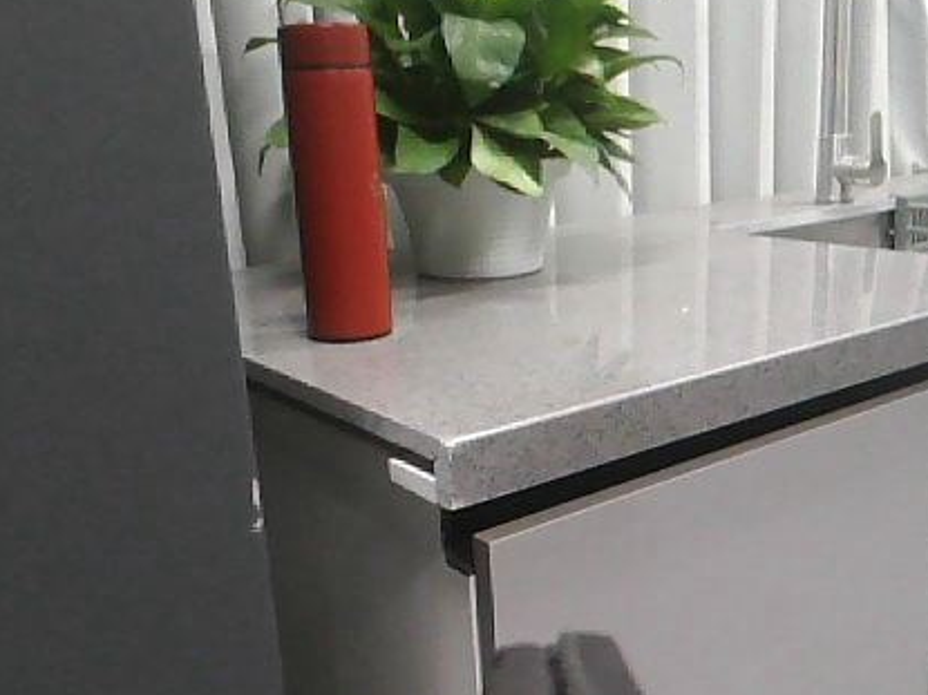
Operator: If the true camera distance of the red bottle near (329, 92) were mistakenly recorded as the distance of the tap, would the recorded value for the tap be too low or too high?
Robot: Too low.
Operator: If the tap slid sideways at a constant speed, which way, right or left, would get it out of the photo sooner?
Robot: Right.
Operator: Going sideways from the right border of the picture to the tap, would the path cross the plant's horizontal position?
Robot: No.
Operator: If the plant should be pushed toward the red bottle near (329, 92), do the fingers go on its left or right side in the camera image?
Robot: Right.
